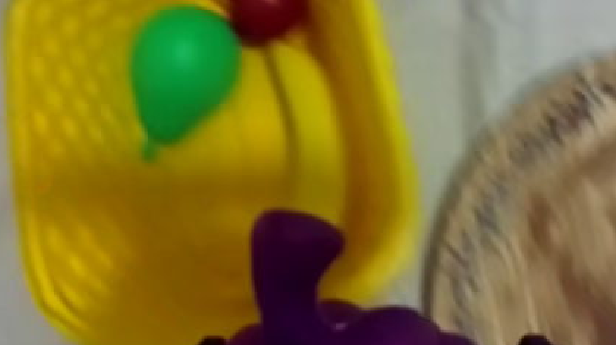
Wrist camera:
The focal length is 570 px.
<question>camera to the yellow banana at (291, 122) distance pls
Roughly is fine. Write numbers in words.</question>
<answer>thirty-six centimetres</answer>
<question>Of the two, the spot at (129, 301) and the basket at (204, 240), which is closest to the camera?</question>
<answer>the spot at (129, 301)</answer>
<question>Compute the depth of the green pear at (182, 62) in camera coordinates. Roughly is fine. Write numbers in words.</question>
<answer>thirty-three centimetres</answer>
